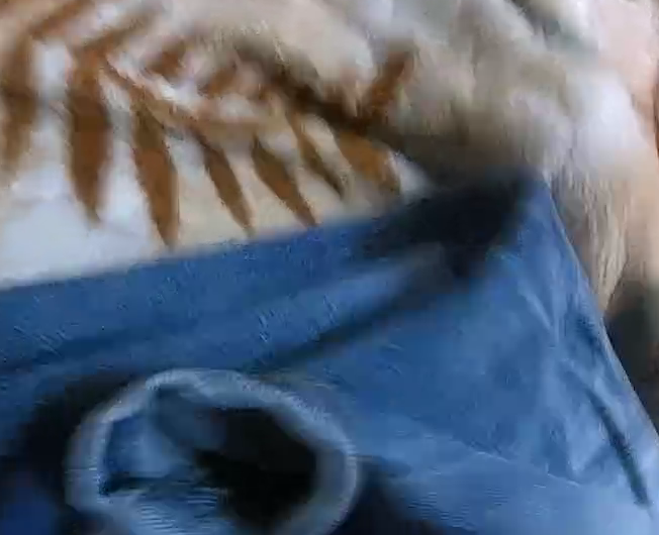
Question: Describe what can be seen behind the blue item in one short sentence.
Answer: Behind it is white and cream fabric with a brown leaf pattern, next to some fluffy beige material.

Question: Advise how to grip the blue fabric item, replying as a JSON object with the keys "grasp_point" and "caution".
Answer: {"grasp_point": "a single layer of fabric at the rim of the round opening", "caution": "close gently and lift slowly so the soft fabric does not slip or drag the material behind it"}

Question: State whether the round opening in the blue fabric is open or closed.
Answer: The round opening is open, with its dark inside showing.

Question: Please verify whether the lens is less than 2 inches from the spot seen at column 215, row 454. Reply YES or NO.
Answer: NO.

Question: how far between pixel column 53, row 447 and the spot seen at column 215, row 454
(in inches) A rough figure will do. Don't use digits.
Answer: One inch.

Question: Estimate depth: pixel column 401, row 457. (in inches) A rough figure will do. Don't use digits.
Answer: Five inches.

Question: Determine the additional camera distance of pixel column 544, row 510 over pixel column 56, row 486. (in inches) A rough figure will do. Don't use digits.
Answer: One inch.

